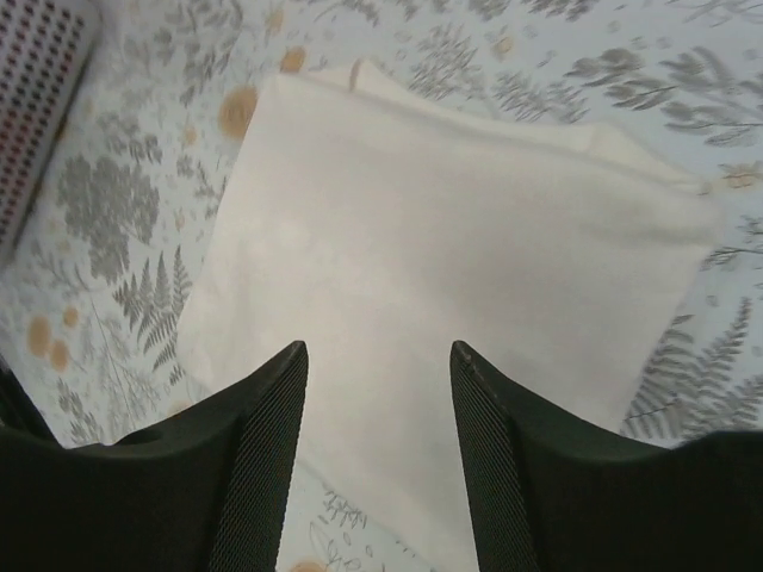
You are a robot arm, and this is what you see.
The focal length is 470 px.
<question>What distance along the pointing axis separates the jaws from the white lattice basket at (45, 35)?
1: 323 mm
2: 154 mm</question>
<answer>1</answer>
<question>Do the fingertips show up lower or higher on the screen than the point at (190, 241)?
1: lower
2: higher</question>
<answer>1</answer>
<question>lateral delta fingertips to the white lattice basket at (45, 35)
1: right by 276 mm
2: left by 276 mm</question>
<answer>2</answer>
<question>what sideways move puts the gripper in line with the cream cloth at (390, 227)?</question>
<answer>right by 5 mm</answer>
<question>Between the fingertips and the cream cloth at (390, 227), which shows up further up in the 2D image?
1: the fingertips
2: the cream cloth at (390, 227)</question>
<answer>2</answer>
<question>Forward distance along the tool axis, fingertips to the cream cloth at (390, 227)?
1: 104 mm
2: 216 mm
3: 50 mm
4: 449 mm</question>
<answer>1</answer>
